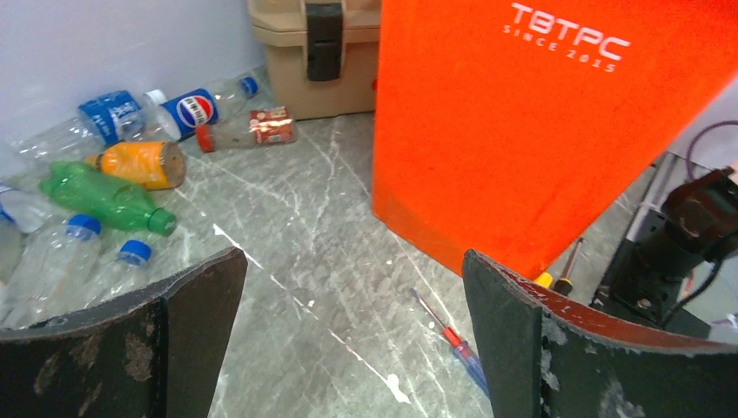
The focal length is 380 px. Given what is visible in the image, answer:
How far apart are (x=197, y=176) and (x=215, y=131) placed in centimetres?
7.6

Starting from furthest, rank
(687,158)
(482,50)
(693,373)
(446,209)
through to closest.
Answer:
(687,158)
(446,209)
(482,50)
(693,373)

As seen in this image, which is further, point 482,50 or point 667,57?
point 482,50

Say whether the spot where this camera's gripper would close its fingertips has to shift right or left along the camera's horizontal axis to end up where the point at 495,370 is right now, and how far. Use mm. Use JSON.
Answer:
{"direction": "right", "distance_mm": 44}

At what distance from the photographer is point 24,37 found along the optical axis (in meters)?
0.470

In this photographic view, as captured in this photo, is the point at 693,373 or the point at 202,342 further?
the point at 202,342

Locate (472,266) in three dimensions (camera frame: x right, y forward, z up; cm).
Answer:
(3.7, 13.4, -1.9)

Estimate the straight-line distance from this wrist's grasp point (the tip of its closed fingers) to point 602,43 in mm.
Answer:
209

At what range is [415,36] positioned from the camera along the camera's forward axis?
12.45 inches

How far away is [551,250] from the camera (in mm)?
374

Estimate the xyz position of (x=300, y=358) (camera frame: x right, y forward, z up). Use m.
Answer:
(-0.072, 0.399, -0.157)

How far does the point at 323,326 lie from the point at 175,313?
1.133 ft

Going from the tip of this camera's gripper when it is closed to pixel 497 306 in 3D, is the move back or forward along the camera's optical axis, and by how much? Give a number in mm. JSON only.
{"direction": "back", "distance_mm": 41}

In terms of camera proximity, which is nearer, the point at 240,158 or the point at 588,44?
the point at 588,44

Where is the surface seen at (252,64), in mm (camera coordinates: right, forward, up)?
(-228, 741, 292)

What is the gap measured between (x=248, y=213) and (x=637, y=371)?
1.662 ft

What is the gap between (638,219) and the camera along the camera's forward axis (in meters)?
0.564

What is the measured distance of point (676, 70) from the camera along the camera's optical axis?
21.5cm

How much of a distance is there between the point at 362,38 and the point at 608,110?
1.237 ft

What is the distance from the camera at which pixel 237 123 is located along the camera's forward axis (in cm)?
56.7

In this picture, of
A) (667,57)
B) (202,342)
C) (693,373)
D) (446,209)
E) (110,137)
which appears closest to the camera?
(693,373)

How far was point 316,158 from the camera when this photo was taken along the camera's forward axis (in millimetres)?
598

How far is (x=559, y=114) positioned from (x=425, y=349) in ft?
0.911

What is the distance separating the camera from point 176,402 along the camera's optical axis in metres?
0.096

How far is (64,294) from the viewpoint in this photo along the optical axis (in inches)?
16.34

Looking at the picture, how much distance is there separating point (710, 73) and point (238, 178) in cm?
52.0

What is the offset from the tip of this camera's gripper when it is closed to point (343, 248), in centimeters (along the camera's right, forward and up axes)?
(-2.6, 34.5, -3.1)
